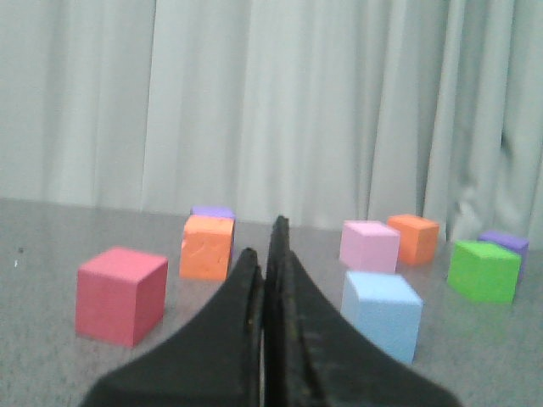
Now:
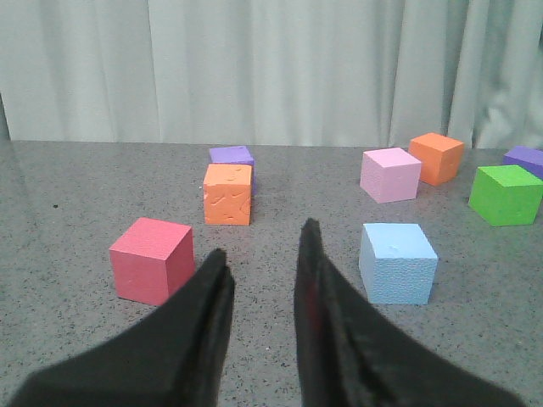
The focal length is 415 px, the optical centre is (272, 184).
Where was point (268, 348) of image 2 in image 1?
hidden
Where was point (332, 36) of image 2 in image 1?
[316, 123]
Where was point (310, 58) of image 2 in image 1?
[295, 141]
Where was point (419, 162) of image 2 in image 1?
[397, 235]
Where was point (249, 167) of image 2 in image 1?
[230, 220]
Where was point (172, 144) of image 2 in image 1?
[152, 212]
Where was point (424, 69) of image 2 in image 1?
[399, 159]
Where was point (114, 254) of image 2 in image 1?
[83, 275]
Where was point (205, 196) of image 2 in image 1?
[184, 244]
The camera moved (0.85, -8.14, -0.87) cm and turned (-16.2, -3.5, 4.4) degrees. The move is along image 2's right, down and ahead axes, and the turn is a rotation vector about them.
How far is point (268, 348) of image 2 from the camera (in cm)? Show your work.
In image 1: hidden, so can't triangulate
Depth by eye ≈ 37.7 cm
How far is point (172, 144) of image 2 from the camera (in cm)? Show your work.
In image 1: (152, 212)
Lens distortion: small
Corrected for the turn = (152, 212) rotated by (16.2, 3.5, -4.4) degrees = (175, 102)
Parallax in y = 102 - 144 = -42 px
Pixels from centre = 102 - 184 = -82 px
Depth = (focal length × move down - pixels from centre × move ahead) / parallax = (415 × (-8.14) - (-82) × (-0.87)) / (-42) = (-3378.1 - 71.34) / (-42) = -3449.44 / (-42) = 82.1 cm
